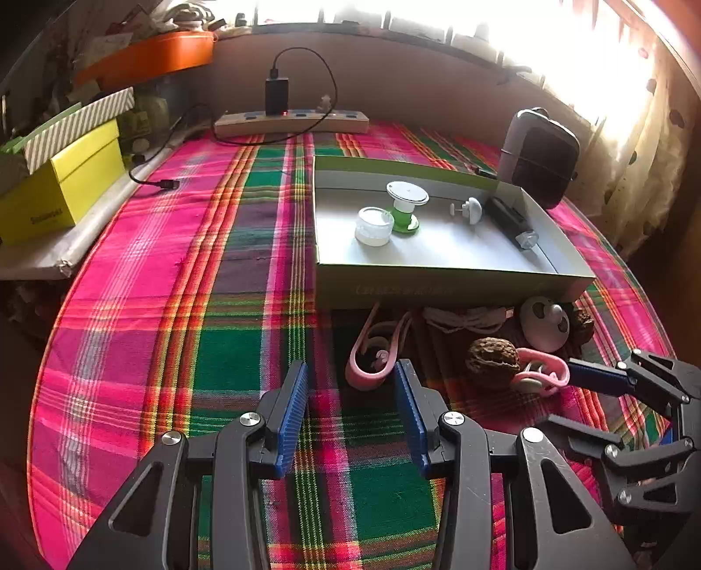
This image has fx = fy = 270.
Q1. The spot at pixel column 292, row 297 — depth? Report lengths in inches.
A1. Roughly 6.3 inches from the viewpoint.

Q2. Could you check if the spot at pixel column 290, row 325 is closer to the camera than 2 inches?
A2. no

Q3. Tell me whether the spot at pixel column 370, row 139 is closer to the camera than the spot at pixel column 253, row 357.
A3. no

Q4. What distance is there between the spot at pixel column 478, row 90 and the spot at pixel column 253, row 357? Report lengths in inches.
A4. Close to 26.7 inches.

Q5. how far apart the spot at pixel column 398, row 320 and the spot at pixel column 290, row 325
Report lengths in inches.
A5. I'd say 2.4 inches.

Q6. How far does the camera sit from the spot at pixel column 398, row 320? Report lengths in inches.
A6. Estimated at 5.9 inches.

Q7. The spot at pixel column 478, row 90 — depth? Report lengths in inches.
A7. Close to 16.9 inches.

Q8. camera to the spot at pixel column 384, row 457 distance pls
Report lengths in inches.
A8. The depth is 4.2 inches.

